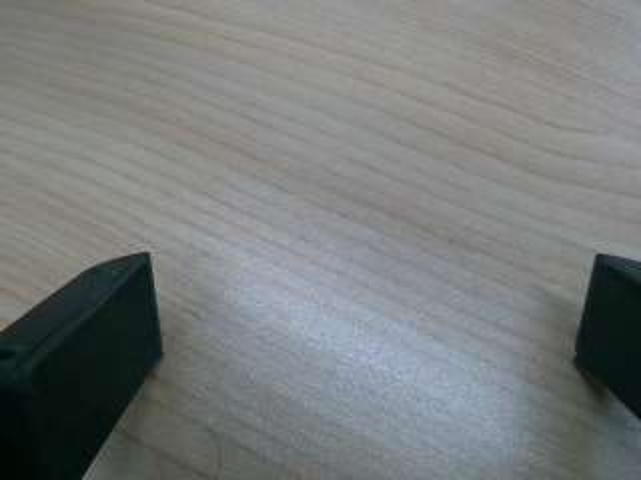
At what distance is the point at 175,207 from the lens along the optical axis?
11.7 centimetres

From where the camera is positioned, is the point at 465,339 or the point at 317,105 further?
the point at 317,105

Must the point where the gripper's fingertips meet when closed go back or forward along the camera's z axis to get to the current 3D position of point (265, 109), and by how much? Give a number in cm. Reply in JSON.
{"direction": "forward", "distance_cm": 1.9}

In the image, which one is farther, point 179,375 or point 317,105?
point 317,105

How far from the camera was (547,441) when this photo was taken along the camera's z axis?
0.297 ft

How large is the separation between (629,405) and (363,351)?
0.166 ft

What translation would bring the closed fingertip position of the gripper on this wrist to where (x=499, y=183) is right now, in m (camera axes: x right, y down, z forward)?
(0.038, -0.022, 0.006)

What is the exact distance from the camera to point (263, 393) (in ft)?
0.315

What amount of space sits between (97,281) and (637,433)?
11.2 centimetres

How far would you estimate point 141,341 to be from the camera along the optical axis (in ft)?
0.260

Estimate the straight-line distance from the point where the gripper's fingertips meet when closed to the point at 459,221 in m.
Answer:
0.028

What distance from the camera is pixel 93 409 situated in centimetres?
6.7

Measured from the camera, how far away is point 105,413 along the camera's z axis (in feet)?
0.232

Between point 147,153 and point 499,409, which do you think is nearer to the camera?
point 499,409

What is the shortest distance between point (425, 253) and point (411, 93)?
54 mm

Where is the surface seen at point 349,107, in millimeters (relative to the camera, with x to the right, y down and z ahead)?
(9, -40, 131)

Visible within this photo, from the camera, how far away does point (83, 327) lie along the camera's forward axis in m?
0.064

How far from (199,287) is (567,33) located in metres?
0.143

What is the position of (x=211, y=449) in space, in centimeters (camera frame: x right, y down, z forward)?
(-2.3, 4.4, 9.1)

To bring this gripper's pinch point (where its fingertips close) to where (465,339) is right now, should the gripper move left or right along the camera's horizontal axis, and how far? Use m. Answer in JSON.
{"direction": "right", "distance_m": 0.023}

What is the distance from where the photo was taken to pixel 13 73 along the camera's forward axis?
0.141 meters

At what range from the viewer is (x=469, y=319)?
0.335ft

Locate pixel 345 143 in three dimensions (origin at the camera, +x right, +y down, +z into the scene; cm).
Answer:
(0.7, -2.8, 12.5)

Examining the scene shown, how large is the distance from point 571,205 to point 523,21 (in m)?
0.072

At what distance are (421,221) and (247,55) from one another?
0.261 feet
